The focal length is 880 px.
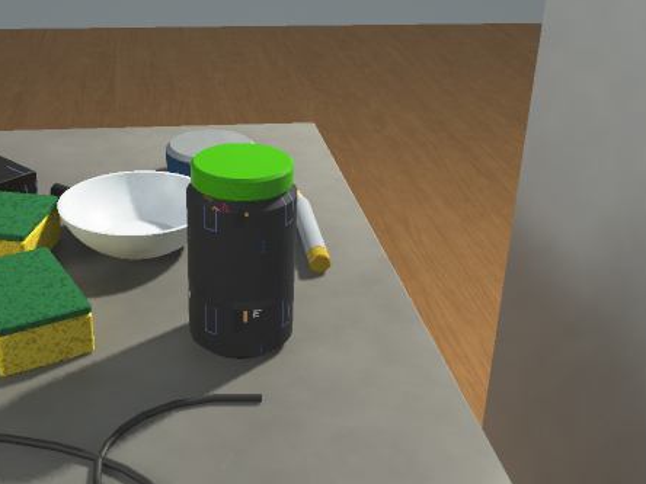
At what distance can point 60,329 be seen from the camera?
1.789 ft

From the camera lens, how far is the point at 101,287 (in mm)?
643

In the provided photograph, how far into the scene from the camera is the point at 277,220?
53.0 cm

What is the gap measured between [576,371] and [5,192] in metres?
0.620

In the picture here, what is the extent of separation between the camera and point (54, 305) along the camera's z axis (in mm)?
549

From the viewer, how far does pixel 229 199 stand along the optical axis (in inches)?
20.36

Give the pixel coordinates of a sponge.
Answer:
[26,310]

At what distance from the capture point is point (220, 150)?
21.74 inches

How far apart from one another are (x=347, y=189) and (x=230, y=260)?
12.16 inches

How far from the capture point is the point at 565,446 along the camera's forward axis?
100.8 centimetres

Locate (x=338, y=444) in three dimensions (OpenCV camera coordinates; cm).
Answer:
(0.8, 11.3, 50.2)

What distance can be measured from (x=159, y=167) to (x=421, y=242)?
1882 millimetres

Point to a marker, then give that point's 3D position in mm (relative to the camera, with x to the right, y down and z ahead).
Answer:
(312, 236), at (-9, -5, 699)

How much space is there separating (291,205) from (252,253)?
3.8 cm

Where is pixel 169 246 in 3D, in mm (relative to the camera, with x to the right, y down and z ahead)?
(-116, 3, 660)

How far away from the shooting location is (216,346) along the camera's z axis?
22.15 inches
